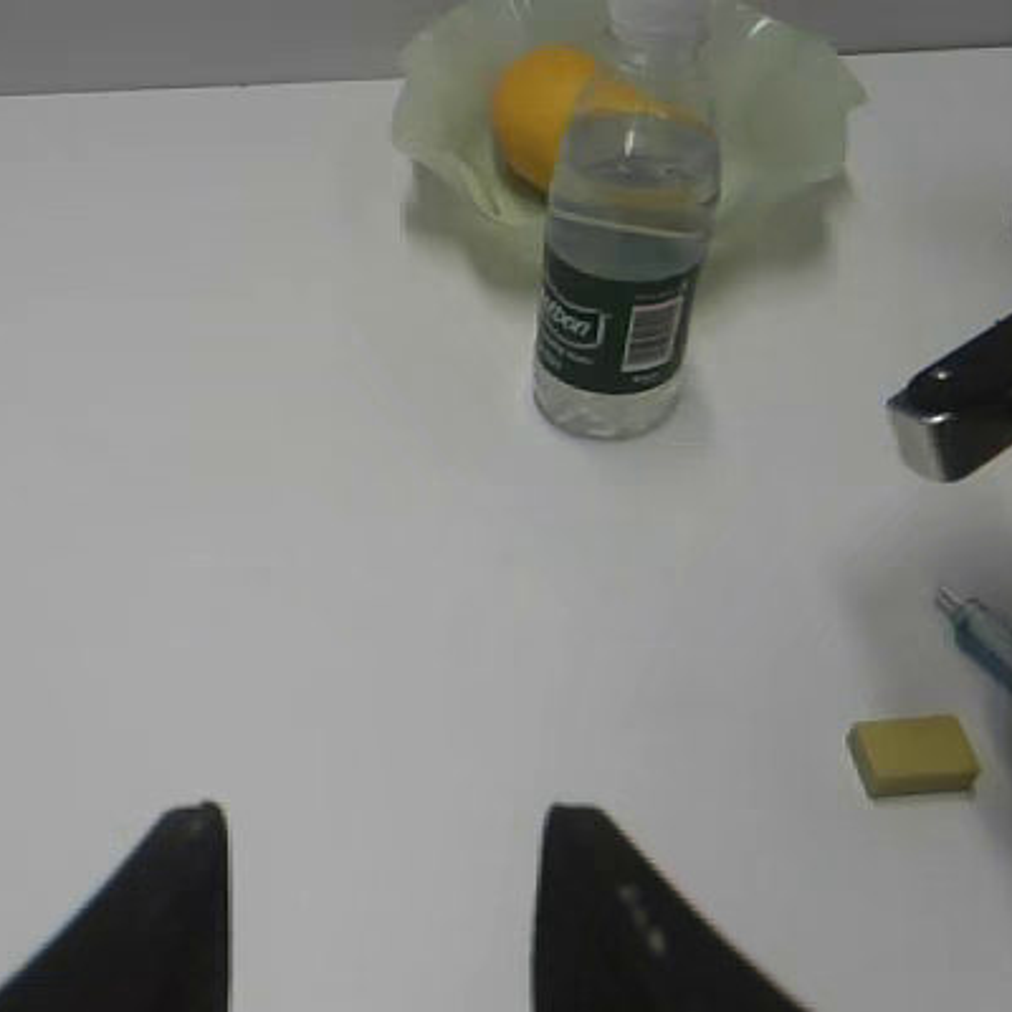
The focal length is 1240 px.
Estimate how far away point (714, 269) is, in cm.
56.5
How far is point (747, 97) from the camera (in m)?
0.61
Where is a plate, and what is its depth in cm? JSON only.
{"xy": [808, 104], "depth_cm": 57.9}
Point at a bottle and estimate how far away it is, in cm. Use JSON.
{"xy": [628, 241], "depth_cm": 43.0}
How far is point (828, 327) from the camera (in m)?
0.54
